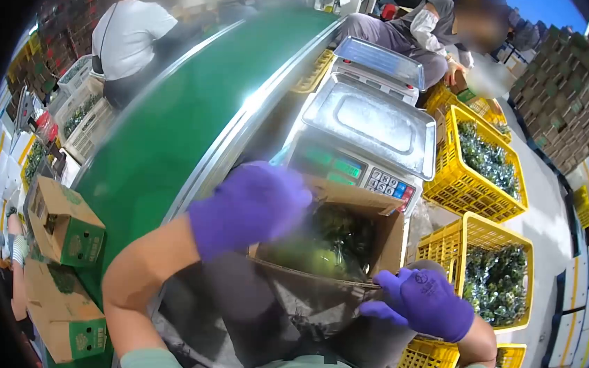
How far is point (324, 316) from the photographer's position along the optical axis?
0.66m

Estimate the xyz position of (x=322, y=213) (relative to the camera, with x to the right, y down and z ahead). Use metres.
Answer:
(0.046, 0.050, 0.357)

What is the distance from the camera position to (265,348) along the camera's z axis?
33.8 centimetres

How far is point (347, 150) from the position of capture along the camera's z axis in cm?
44.8

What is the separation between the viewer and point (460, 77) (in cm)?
80.4

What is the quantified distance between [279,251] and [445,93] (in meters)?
1.15

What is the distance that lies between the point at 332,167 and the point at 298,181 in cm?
24.3

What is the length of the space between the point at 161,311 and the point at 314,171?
75.5 centimetres

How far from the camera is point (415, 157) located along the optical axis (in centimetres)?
44.0

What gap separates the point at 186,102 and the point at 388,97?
0.73 meters

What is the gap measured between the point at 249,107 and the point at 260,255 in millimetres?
395

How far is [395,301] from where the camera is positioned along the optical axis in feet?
0.67

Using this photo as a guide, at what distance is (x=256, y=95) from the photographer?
57.0 cm

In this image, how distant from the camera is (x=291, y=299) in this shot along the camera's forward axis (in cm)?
68.5

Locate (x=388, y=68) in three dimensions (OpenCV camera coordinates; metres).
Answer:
(0.325, -0.417, 0.631)

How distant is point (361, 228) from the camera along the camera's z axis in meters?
0.37

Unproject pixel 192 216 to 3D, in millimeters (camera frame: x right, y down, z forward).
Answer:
(-100, 31, 190)

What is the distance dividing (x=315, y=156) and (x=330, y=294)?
50.5 centimetres
